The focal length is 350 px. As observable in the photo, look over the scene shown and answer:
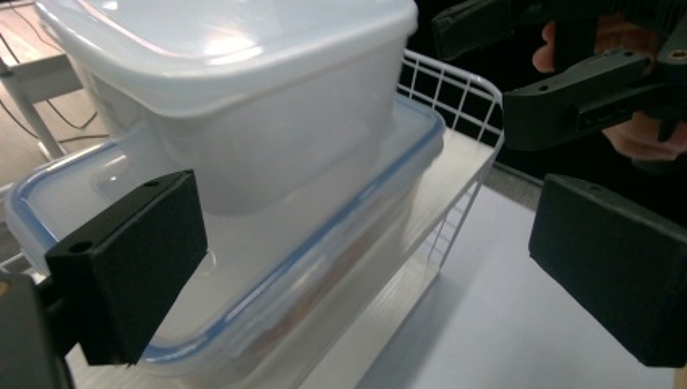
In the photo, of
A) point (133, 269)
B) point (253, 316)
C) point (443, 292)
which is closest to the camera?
point (133, 269)

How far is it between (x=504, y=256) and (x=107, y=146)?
0.469 metres

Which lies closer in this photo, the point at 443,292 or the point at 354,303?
the point at 354,303

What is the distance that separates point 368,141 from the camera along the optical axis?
0.626 feet

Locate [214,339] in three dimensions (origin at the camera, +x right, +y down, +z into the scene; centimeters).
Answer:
(-4.1, 4.6, 11.1)

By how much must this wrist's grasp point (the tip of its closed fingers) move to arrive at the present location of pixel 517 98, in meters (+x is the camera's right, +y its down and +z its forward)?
(0.052, -0.027, 0.006)

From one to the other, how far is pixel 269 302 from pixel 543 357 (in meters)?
0.387

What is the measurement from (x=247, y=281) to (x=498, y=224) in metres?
0.474

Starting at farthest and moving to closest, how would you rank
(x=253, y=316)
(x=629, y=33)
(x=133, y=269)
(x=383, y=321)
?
(x=383, y=321) > (x=629, y=33) > (x=253, y=316) > (x=133, y=269)

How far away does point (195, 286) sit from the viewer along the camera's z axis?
0.402 feet

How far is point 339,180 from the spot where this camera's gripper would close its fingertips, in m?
0.060

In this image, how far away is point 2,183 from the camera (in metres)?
1.307

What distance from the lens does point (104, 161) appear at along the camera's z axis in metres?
0.163

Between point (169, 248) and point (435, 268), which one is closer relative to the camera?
point (169, 248)

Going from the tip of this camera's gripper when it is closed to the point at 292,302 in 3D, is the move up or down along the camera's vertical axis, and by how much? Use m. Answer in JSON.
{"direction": "down", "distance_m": 0.048}

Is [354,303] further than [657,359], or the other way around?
[354,303]

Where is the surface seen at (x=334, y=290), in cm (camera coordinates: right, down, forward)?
(-0.5, 5.4, 19.8)

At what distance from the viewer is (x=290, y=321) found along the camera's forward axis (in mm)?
168

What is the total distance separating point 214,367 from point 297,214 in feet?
0.210

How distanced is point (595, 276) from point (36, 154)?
6.228 feet

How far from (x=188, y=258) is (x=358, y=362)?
316 millimetres

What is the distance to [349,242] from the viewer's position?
0.524ft

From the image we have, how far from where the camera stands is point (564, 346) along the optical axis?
0.399m

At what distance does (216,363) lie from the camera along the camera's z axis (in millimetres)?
119

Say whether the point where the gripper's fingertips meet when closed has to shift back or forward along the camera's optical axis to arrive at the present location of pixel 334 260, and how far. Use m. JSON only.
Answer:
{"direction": "forward", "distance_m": 0.049}

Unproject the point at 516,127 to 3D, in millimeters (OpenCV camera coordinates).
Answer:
(59, -23, 119)

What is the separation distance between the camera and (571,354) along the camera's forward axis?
1.287 feet
